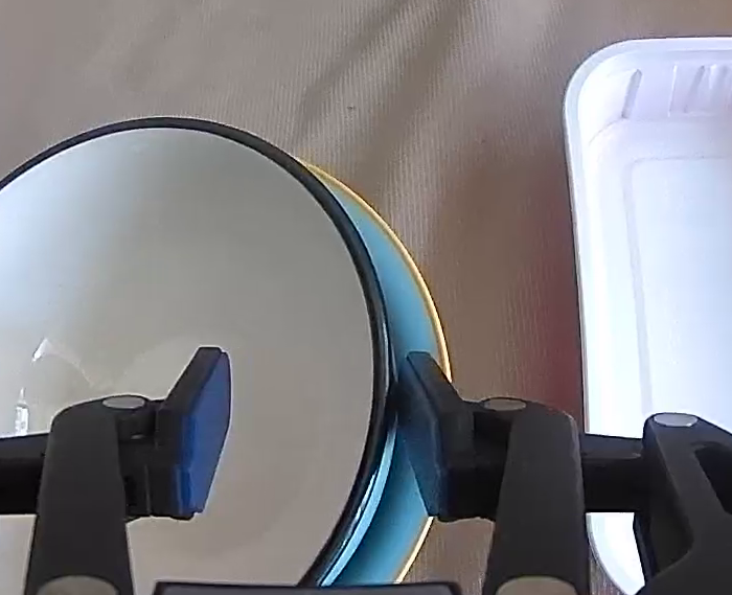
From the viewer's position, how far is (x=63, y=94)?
317 millimetres

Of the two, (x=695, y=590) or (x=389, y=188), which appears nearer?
(x=695, y=590)

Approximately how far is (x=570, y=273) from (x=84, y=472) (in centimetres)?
19.1

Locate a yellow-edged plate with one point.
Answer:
[430, 305]

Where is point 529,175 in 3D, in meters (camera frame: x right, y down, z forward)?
(0.056, -0.040, 0.258)

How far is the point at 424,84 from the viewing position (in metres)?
0.275

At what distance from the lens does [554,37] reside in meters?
0.281

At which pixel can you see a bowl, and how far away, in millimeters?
(132, 274), 177 millimeters

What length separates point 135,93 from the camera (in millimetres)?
308

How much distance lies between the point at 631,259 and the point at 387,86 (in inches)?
4.32

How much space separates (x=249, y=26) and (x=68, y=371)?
189 mm

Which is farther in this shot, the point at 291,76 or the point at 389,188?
the point at 291,76

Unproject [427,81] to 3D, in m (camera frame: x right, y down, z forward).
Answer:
(0.023, -0.078, 0.275)

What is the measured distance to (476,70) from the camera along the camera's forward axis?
0.272 meters

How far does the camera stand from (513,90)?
270 millimetres

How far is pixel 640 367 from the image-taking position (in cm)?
22.9

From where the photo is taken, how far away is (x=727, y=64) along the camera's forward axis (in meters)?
0.231

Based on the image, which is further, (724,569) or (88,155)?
(88,155)

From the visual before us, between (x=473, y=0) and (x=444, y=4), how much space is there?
1.2 cm
